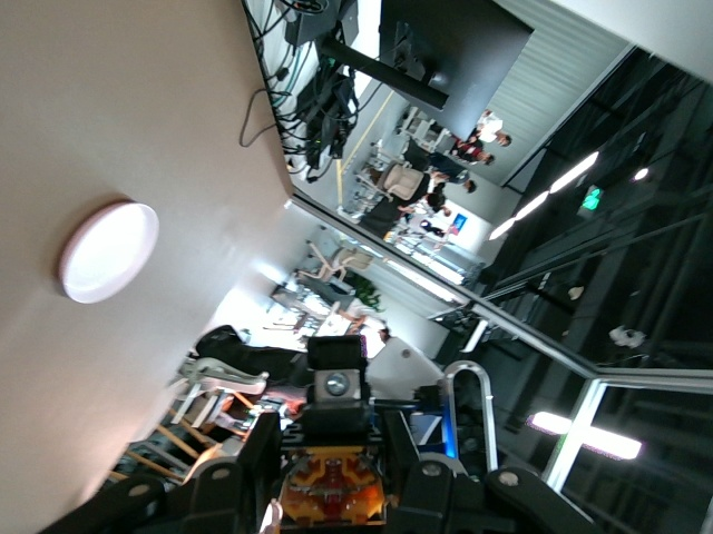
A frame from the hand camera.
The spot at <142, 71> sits 57.5 cm from the camera.
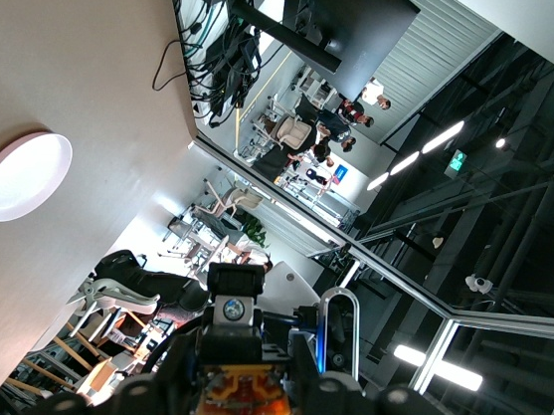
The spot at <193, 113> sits 130.2 cm from the camera.
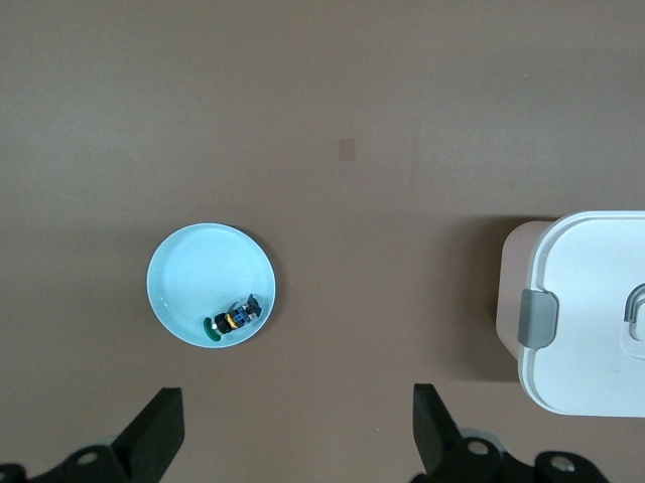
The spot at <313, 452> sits 61.6 cm from the camera.
